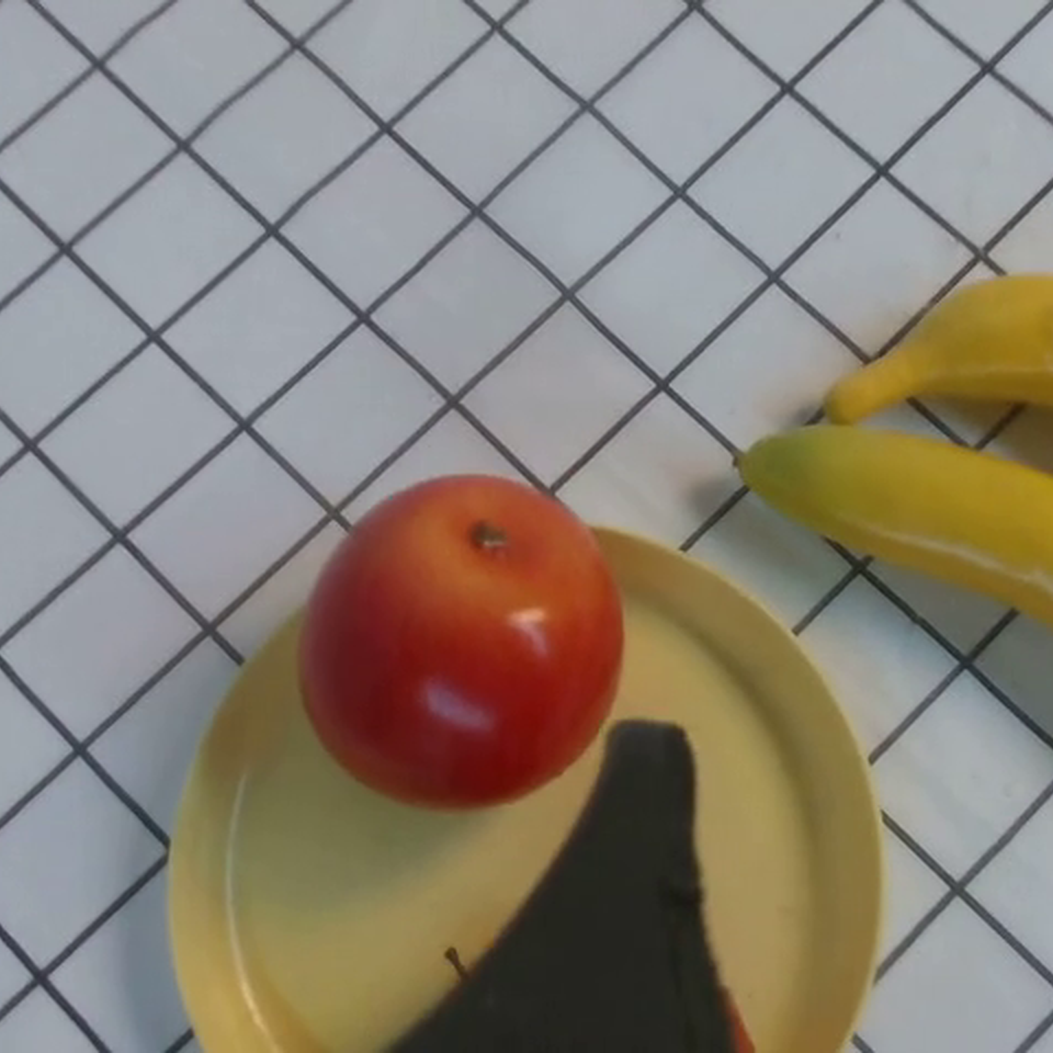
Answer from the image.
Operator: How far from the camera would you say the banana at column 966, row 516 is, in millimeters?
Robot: Roughly 339 mm
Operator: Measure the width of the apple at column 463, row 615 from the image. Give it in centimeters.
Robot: Roughly 7.4 cm
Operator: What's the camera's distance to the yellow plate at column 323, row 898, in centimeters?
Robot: Roughly 35.7 cm
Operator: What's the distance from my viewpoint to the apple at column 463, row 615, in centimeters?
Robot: Roughly 29.1 cm
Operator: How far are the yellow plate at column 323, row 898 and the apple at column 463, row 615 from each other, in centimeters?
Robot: Roughly 11.2 cm
